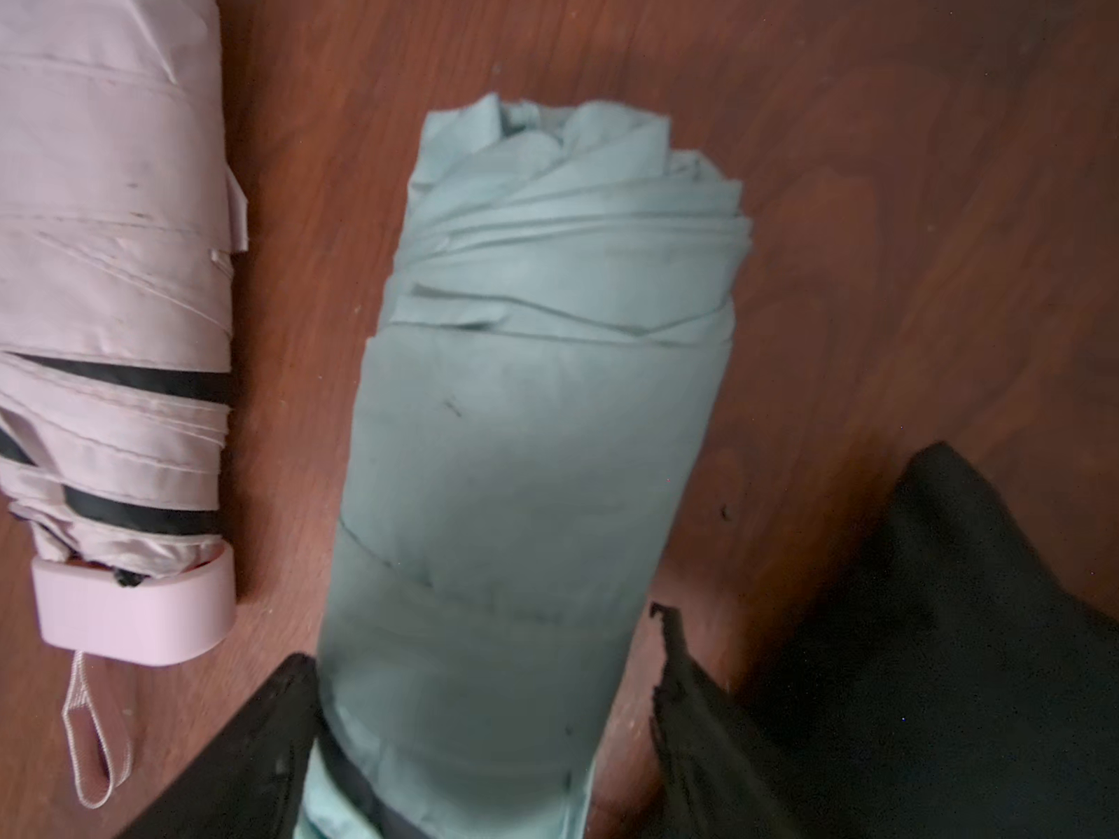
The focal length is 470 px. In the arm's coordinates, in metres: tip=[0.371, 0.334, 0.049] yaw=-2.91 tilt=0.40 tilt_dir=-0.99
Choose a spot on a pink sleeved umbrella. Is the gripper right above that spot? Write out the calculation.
Pink sleeved umbrella: at (81, 189)
Spot straight below the gripper: (519, 603)
Error right in the image ≈ -0.088 m
Error up in the image ≈ 0.093 m
Image right, in the arm's axes = (cos(yaw), sin(yaw)) = (cos(-2.91), sin(-2.91)) = (-0.973, -0.230)
Image up, in the arm's axes = (-sin(yaw), cos(yaw)) = (0.230, -0.973)
Move = error right * image right + error up * image up = -0.088 * (-0.973, -0.230) + 0.093 * (0.230, -0.973) = (0.107, -0.070) m
Goal = tip + move = (0.371, 0.334) + (0.107, -0.070) = (0.478, 0.264) m
Length of the move = sqrt(0.107^2 + (-0.070)^2) = 0.128 m
Lined up (within 0.02 m)? 0.128 >= 0.02, so no
